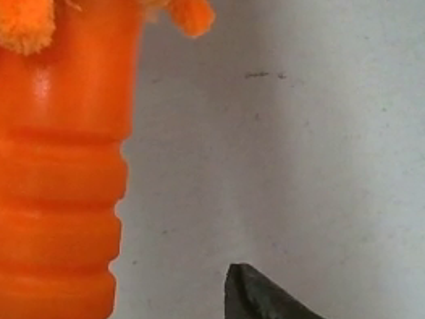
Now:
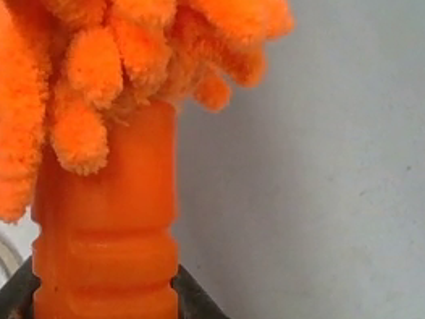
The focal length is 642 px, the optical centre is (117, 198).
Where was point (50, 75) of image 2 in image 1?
moved
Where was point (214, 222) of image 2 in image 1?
[296, 270]
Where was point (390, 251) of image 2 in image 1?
out of view
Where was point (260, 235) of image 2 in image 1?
[351, 290]
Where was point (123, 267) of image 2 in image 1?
moved
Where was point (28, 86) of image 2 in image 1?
moved
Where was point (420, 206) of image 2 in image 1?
out of view
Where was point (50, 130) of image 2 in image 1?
moved
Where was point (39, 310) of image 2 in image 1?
on the gripper
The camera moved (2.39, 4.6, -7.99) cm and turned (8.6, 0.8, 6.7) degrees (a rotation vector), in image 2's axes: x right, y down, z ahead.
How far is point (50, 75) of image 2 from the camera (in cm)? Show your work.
Match in image 1: it moved, so can't triangulate
Estimated depth ≈ 9.2 cm
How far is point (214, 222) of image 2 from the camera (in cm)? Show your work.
Match in image 1: (296, 270)
Lens distortion: small
With the camera's turn undone = (296, 270) rotated by (-8.6, -0.8, -6.7) degrees = (304, 348)
Shift in y = 348 − 222 = 126 px
Pixels from centre = 348 − 198 = 150 px
Depth = (focal length × move down − pixels from centre × move ahead) / shift = (642 × 4.6 − 150 × (-7.99)) / 126 = (2953.2 − (-1198.5)) / 126 = 4151.7 / 126 = 32.9 cm
